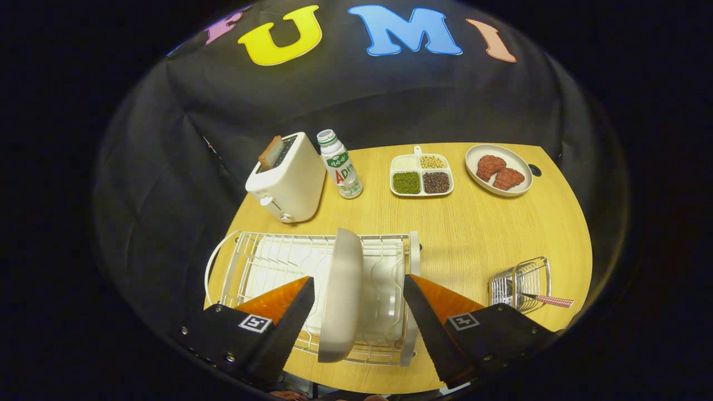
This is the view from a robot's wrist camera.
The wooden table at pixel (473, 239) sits 32 cm from the camera.
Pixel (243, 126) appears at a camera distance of 55 cm.
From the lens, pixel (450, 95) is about 48 cm away.
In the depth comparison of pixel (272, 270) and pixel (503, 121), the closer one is pixel (272, 270).
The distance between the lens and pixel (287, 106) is 52 cm.
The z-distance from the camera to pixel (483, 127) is 57 cm.
